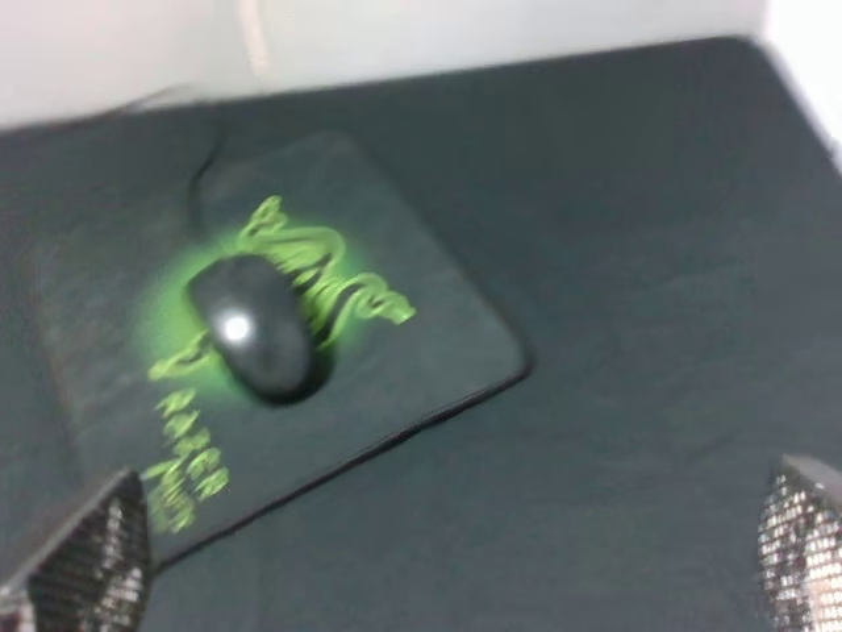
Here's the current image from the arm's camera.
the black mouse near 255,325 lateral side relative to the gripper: left
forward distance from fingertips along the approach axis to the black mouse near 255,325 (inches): 12
